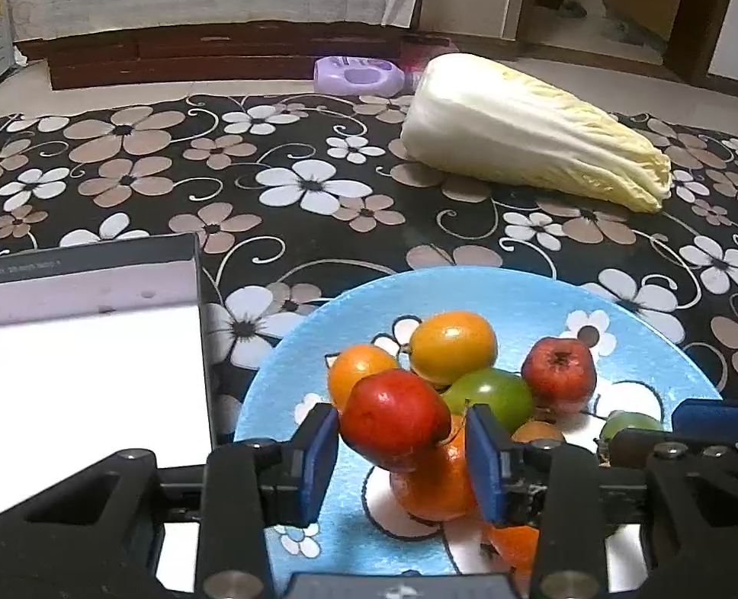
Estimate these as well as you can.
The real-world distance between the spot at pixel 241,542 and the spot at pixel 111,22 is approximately 1833 millimetres.
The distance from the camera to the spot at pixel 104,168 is 389 millimetres.
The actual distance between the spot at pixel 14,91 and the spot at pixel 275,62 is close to 958 millimetres.
